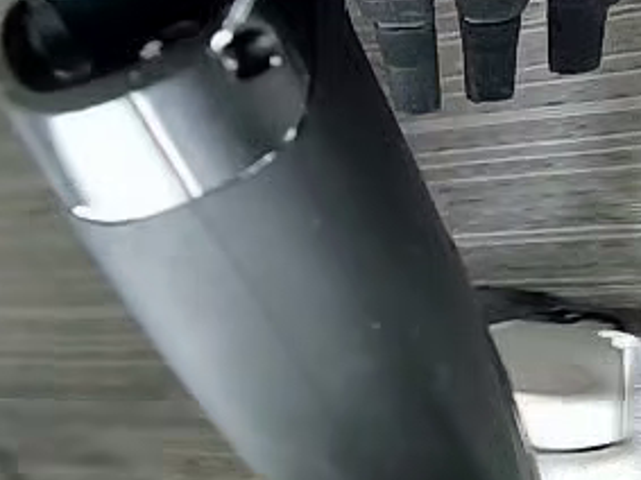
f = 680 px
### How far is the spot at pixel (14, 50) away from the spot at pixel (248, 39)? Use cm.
2.3 cm

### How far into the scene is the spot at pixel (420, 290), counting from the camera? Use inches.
3.3 in

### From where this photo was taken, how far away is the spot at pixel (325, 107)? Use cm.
6.8 cm

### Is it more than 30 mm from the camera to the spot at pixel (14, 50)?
yes

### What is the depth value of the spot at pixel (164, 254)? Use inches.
2.8 in

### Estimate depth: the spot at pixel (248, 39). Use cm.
6.1 cm

